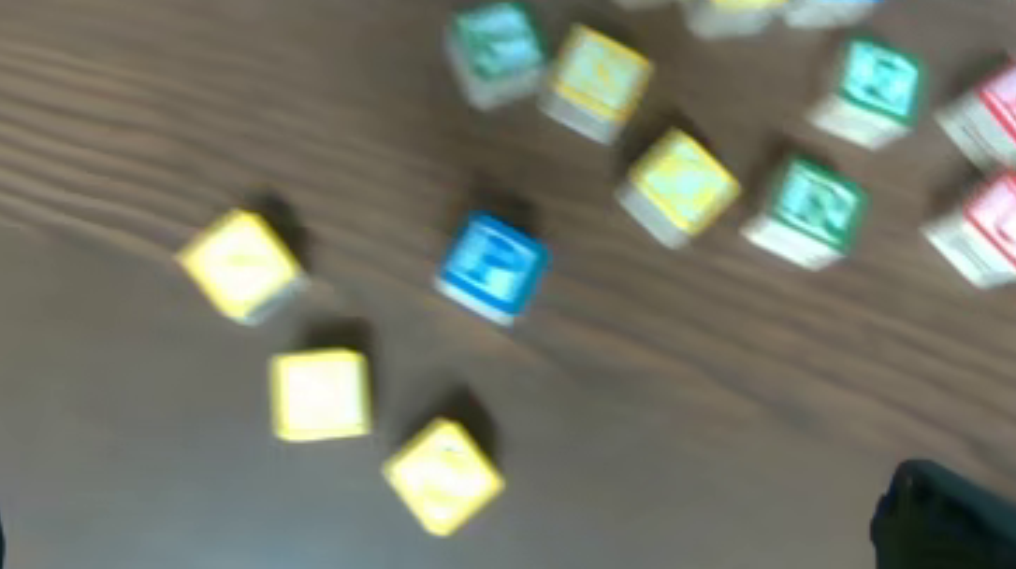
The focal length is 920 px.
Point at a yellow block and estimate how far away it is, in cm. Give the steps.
Location: (321, 376)
Edge pixels: (274, 399), (369, 390)
Size in the image = √((369 − 274)² + (399 − 390)²) = 95 px
Real size ≈ 3.4 cm
Distance = focal length × real size / size in the image = 920 × 3.4 / 95 = 32.9 cm
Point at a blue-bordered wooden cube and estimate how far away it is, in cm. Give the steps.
Location: (495, 264)
Edge pixels: (450, 248), (535, 290)
Size in the image = √((535 − 450)² + (290 − 248)²) = 95 px
Real size ≈ 3.6 cm
Distance = focal length × real size / size in the image = 920 × 3.6 / 95 = 34.9 cm
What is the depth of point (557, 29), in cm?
40.1
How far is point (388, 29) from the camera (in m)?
0.400
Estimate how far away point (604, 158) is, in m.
0.386
